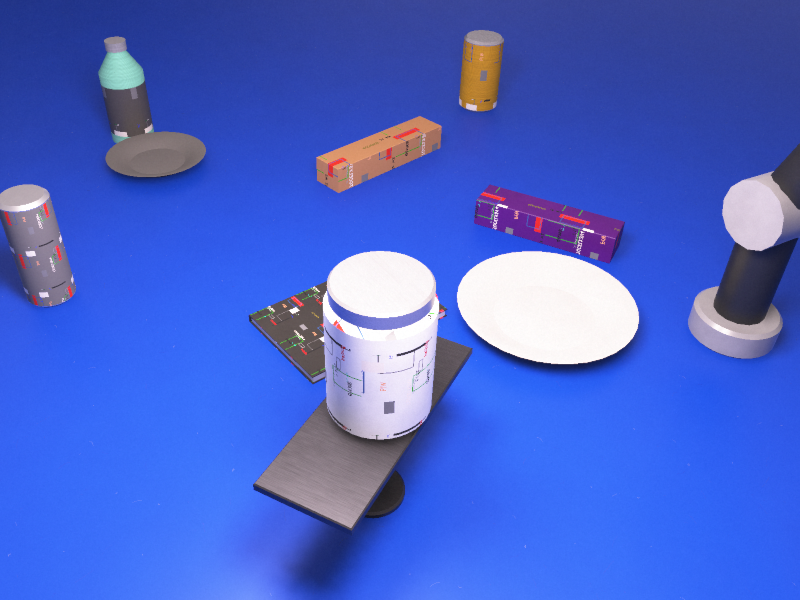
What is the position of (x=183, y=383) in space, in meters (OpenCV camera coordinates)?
(-0.222, 0.086, 0.789)

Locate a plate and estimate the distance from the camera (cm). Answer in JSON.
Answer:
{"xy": [548, 307], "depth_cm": 90.0}

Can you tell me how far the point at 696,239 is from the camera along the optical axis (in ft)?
3.39

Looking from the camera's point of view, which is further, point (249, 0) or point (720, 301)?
point (249, 0)

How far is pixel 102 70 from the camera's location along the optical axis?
113.0 cm

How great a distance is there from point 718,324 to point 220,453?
1.770 ft

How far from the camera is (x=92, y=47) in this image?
59.30 inches

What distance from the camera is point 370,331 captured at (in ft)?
1.73

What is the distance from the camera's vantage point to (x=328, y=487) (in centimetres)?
55.9

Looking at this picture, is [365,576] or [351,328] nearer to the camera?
[351,328]

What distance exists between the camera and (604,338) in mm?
850

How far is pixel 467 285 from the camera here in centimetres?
90.0

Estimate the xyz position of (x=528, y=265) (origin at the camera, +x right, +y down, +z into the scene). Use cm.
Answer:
(15.8, -4.2, 94.5)

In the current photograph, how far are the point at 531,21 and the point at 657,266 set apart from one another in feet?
3.06

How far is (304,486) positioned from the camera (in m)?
0.56

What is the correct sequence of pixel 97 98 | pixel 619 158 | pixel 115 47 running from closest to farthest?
1. pixel 115 47
2. pixel 619 158
3. pixel 97 98

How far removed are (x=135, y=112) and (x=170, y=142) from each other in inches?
2.58

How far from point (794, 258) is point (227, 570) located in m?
0.81
